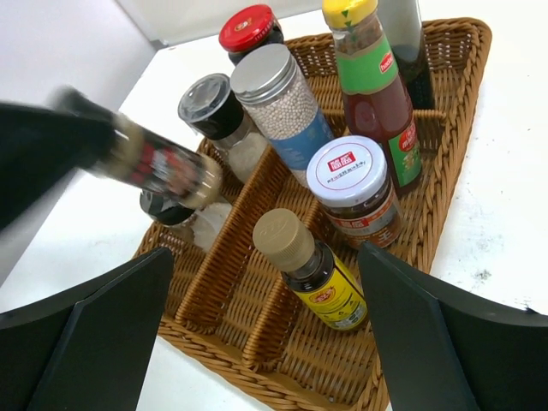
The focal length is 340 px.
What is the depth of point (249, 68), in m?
0.284
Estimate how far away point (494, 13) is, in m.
0.401
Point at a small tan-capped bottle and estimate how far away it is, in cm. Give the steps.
Location: (314, 274)
Opposite edges: (292, 289), (331, 250)
Size in pixels = sqrt((331 - 292)**2 + (289 - 250)**2) = 55 px
Physical size ~ 3.5 cm
Depth = focal length * physical size / size in pixels = 340 * 3.5 / 55 = 21.6 cm
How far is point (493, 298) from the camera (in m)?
0.261
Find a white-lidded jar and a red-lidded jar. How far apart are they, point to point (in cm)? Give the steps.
White-lidded jar: at (348, 180), depth ~ 24.9 cm
Red-lidded jar: at (253, 27), depth ~ 35.0 cm
Gap in the image plane ~ 18.5 cm
Depth gap = 35.0 - 24.9 = 10.1 cm
Straight-line distance = sqrt(gap in the image plane**2 + depth gap**2) = sqrt(18.5**2 + 10.1**2) = 21.1 cm
